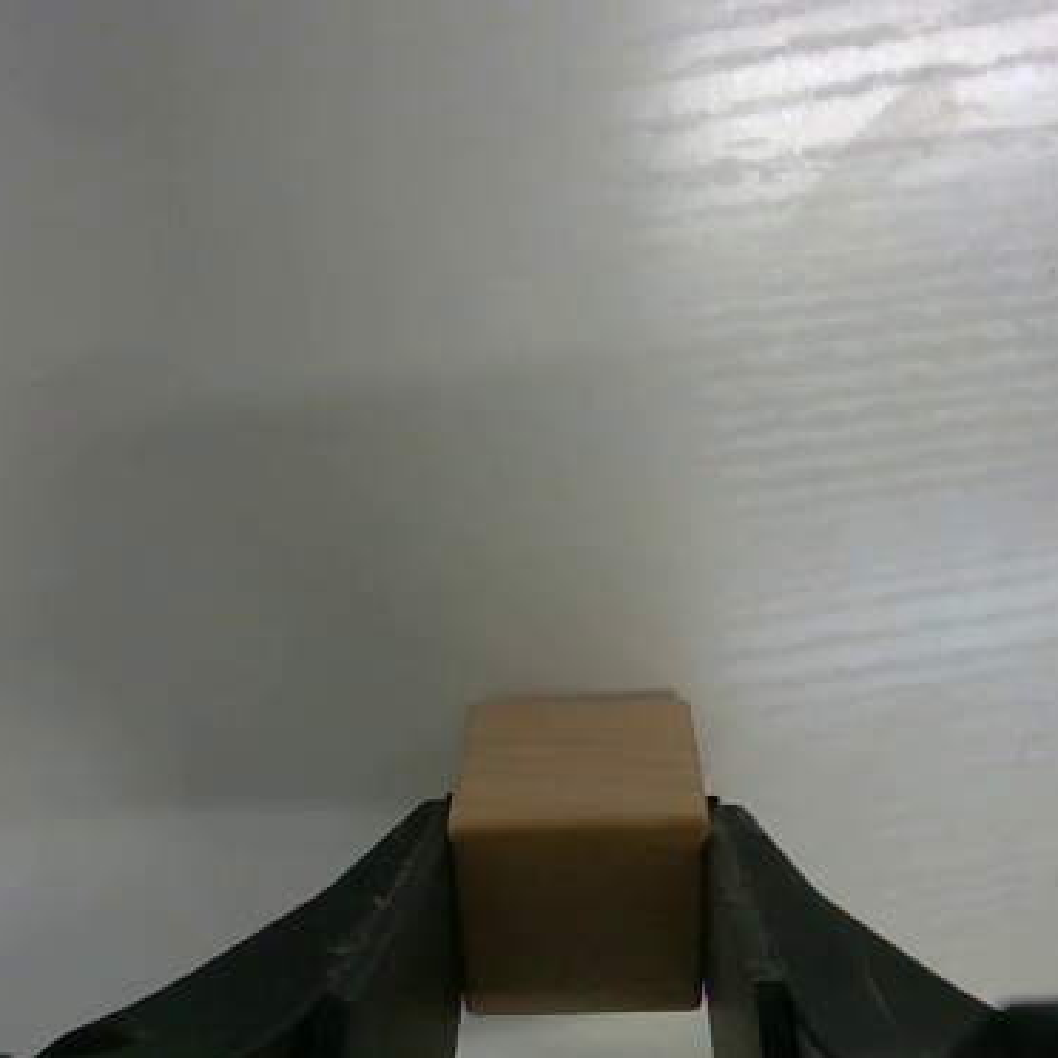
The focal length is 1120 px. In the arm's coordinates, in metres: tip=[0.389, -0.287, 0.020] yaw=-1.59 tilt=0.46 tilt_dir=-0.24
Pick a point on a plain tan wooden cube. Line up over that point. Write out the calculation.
Plain tan wooden cube: at (581, 897)
Going straight down, the gripper lands at: (583, 822)
Error right in the image: about -0.002 m
Error up in the image: about 0.005 m, after correcting for the viewing angle (in raw pixels, the point is below the landing spot)
Image right, in the arm's axes = (cos(yaw), sin(yaw)) = (cos(-1.59), sin(-1.59)) = (-0.019, -1.000)
Image up, in the arm's axes = (-sin(yaw), cos(yaw)) = (1.000, -0.019)
Move = error right * image right + error up * image up = -0.002 * (-0.019, -1.000) + 0.005 * (1.000, -0.019) = (0.005, 0.002) m
Target = tip + move = (0.389, -0.287) + (0.005, 0.002) = (0.394, -0.285) m
Length of the move = sqrt(0.005^2 + 0.002^2) = 0.005 m
Already lined up (within 0.02 m)? 0.005 < 0.02, so yes
